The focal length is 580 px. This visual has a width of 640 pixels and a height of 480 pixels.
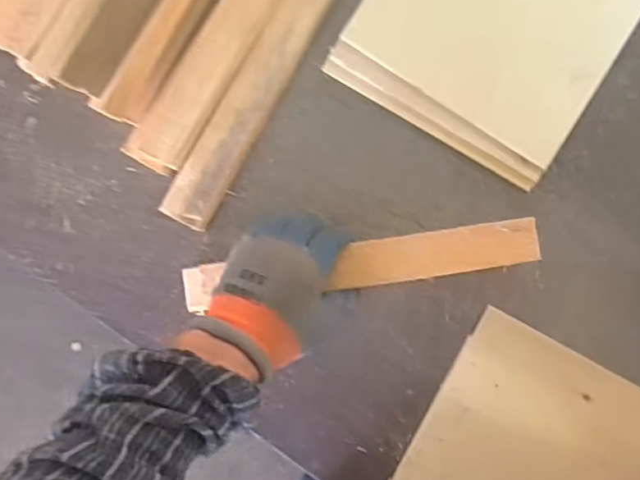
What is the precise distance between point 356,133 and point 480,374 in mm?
258

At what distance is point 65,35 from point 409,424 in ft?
1.458

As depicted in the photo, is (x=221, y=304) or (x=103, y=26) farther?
(x=103, y=26)

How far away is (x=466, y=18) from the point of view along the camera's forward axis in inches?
22.12

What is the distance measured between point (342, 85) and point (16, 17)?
25.8 cm

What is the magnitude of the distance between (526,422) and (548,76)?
330mm

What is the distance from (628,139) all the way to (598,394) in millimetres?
250

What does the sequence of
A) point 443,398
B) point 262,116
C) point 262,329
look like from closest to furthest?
1. point 262,329
2. point 443,398
3. point 262,116

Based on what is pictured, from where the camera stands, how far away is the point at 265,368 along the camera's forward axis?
462 mm

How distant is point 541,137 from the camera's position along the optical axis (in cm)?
52.7

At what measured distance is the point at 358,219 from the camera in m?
0.562

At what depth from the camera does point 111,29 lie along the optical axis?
0.546 meters

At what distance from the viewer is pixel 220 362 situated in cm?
45.0

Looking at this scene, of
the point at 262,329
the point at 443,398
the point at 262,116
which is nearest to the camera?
the point at 262,329

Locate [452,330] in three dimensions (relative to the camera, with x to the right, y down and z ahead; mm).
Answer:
(128, 86, 536)

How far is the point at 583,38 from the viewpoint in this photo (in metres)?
0.524

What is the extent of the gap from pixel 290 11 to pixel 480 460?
17.77 inches

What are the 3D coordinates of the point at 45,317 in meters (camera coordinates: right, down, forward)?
(-0.639, 0.194, 1.578)

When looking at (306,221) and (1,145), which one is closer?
(306,221)

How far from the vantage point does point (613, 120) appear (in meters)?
0.528

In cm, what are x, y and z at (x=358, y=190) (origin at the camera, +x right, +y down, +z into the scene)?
(4.2, -4.7, 56.6)

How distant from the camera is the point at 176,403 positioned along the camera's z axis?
0.411 m

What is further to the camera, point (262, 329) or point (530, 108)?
point (530, 108)
